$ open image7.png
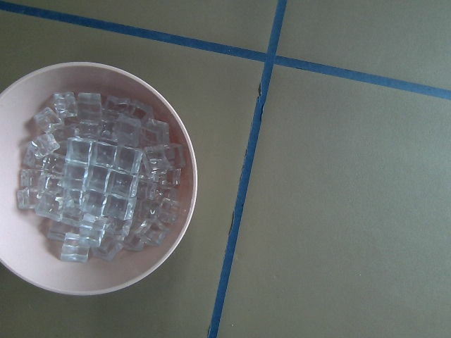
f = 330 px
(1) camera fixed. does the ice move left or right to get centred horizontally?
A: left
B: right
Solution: B: right
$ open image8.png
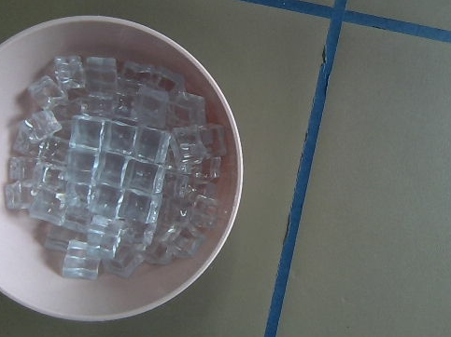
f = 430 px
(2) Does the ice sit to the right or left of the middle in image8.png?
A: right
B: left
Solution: B: left
